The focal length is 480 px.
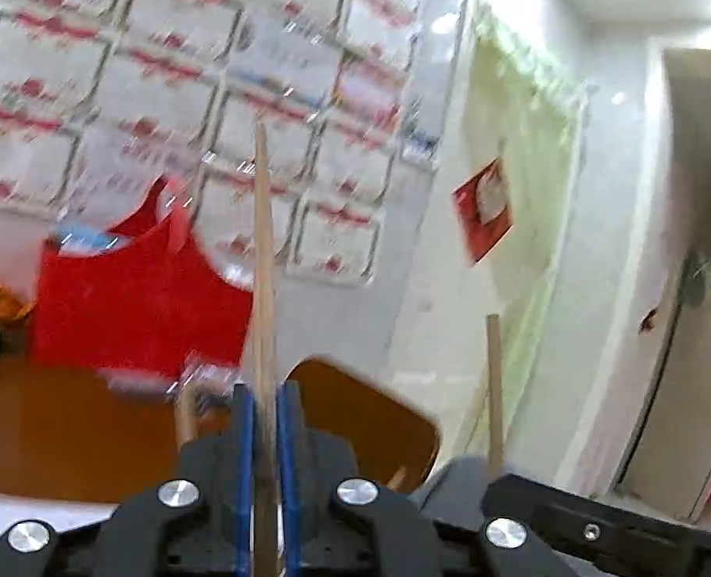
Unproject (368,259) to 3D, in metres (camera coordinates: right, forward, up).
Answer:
(0.038, 1.342, 0.079)

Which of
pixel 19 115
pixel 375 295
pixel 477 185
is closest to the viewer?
pixel 19 115

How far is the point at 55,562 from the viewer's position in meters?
0.055

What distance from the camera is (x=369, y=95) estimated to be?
4.025 feet

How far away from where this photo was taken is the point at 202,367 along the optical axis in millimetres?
845

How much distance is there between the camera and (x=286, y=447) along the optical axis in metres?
0.096

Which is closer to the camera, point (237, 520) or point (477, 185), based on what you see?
point (237, 520)

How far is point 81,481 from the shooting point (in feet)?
1.413

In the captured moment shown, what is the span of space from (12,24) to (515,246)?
75.20 inches

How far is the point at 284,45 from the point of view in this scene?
1.042 m

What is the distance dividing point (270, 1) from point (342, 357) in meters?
0.967

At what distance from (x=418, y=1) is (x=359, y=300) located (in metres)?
0.921

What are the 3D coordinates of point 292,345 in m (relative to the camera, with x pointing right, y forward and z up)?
(-0.163, 1.240, -0.150)

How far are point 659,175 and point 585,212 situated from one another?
42.1 cm

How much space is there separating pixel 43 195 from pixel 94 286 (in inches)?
10.21

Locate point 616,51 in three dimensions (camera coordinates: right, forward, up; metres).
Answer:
(1.350, 1.914, 1.117)

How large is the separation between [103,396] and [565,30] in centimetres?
227.9

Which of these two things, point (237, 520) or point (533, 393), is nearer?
point (237, 520)

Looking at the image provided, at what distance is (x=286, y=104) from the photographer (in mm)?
1083

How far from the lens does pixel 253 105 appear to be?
3.382 ft

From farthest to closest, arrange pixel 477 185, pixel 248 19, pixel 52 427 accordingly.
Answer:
pixel 477 185 > pixel 248 19 > pixel 52 427

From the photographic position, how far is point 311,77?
1.107 metres

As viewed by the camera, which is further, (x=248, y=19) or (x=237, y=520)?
(x=248, y=19)
